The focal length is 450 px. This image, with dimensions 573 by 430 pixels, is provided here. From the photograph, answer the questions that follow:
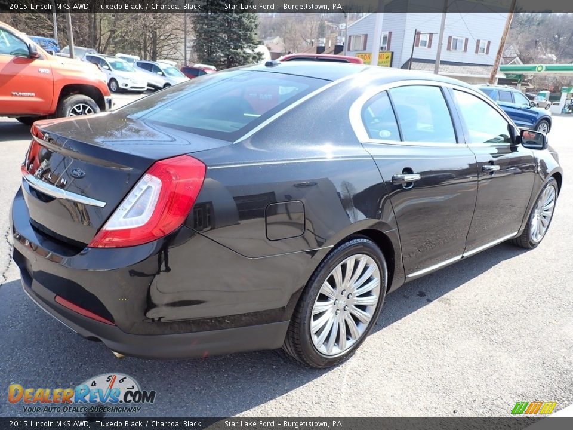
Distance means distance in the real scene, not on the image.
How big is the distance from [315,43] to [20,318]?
7675cm

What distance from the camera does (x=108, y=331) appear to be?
1924mm

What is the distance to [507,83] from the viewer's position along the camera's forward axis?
58906 mm

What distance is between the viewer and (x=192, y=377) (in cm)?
245

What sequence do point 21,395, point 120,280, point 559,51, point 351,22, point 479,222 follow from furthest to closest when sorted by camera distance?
point 559,51
point 351,22
point 479,222
point 21,395
point 120,280

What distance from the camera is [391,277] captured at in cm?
295

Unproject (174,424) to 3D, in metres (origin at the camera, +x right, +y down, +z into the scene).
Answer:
(-0.54, 1.00, 2.14)

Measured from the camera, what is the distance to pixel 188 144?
6.98 feet

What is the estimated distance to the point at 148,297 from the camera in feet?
6.15

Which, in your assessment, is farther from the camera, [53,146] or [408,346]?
[408,346]

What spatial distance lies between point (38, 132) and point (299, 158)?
4.77 ft

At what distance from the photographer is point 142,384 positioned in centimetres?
237

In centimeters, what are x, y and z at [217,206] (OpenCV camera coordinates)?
(-30, -4, 194)

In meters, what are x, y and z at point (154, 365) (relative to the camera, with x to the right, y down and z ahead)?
(-0.75, 0.85, 2.52)

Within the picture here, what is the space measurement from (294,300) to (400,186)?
1020mm

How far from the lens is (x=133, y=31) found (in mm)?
38594

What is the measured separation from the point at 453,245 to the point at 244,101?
6.22 ft

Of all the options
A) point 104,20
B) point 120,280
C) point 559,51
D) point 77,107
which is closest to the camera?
point 120,280

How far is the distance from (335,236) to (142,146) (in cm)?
106

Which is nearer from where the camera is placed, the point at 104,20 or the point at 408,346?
the point at 408,346

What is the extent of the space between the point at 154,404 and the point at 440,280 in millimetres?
2626

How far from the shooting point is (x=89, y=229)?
196 centimetres

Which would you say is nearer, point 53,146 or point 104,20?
point 53,146
